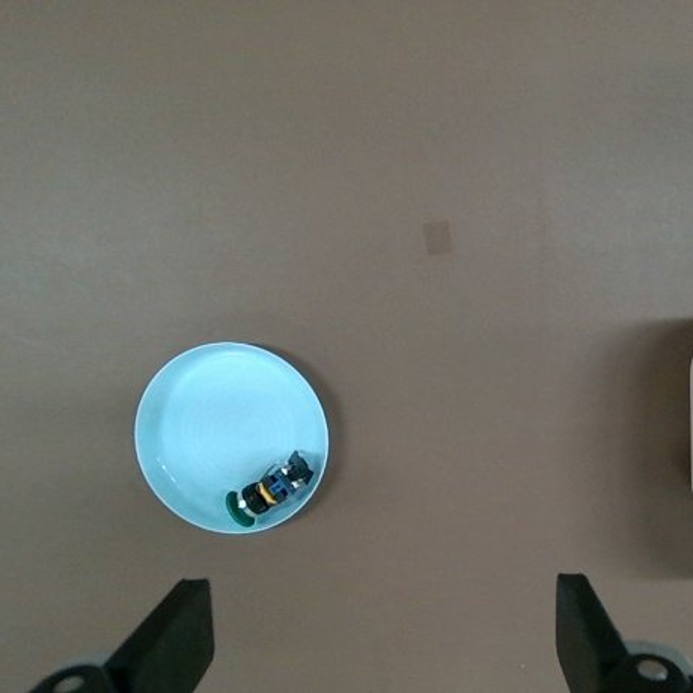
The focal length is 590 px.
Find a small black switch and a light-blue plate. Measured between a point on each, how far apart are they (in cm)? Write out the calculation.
Small black switch: at (273, 488), depth ≈ 53.3 cm
Light-blue plate: at (210, 422), depth ≈ 56.7 cm
Gap across the image ≈ 9.1 cm
Depth gap = 56.7 − 53.3 = 3.4 cm
Total distance = √(gap across the image² + depth gap²) = √(9.1² + 3.4²) = 9.7 cm
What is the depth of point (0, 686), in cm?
60.4
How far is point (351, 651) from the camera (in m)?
0.589
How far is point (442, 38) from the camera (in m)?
0.522
